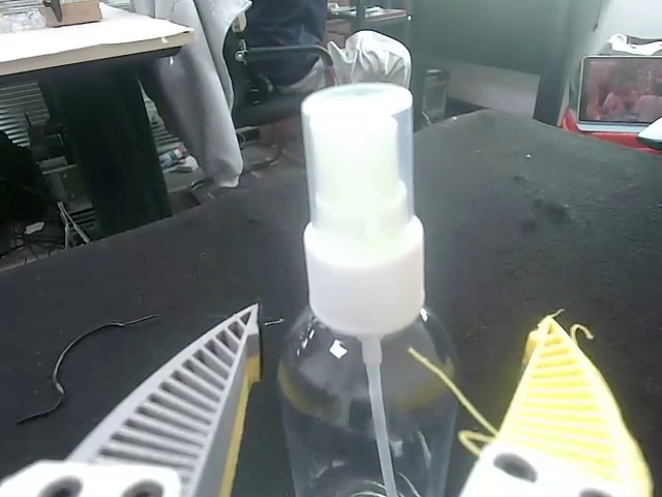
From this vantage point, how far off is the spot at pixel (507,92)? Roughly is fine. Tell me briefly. Its depth is about 2.2 metres.
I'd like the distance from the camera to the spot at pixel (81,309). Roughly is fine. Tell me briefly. I'd estimate 0.3 metres.
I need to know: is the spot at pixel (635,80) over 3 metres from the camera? no
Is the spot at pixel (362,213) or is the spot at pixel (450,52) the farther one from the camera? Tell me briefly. The spot at pixel (450,52) is deeper.
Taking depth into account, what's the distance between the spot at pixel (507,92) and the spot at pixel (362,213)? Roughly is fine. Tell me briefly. Just about 2.4 metres.
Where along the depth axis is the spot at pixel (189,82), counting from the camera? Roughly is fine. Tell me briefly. Around 1.6 metres.
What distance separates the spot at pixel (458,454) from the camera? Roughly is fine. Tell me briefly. The spot at pixel (458,454) sits about 0.2 metres away.
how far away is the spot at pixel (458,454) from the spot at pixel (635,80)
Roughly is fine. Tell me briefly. My estimate is 1.5 metres.
